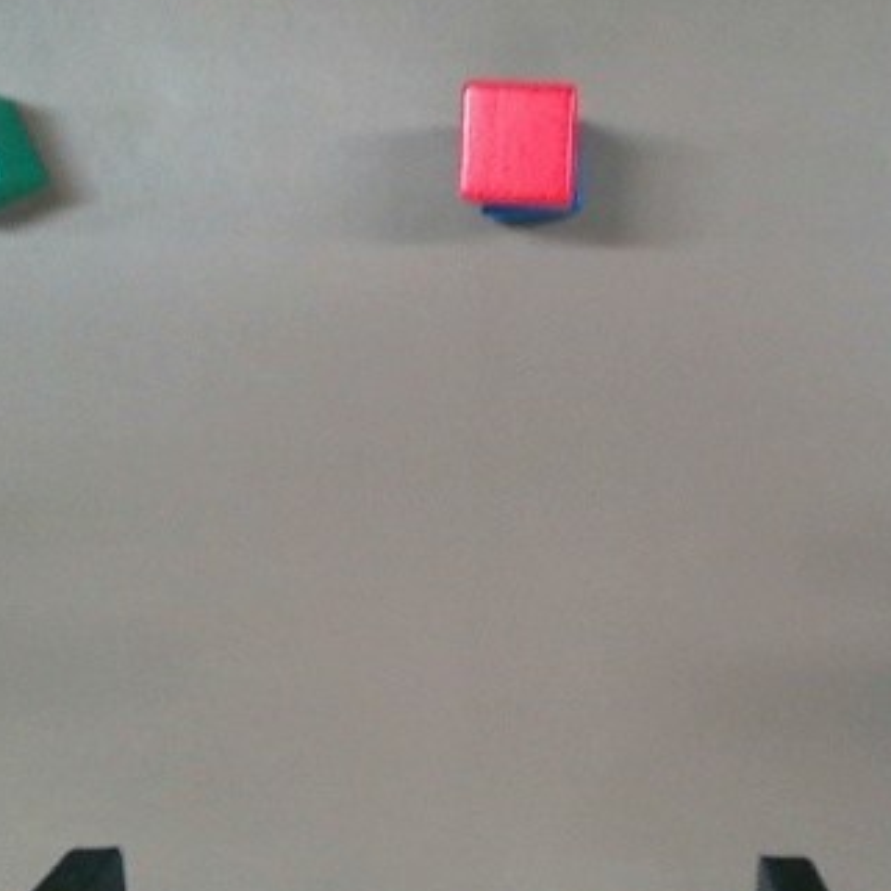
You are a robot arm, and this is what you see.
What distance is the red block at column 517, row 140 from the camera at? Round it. About 46 centimeters.
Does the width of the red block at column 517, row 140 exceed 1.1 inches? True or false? True.
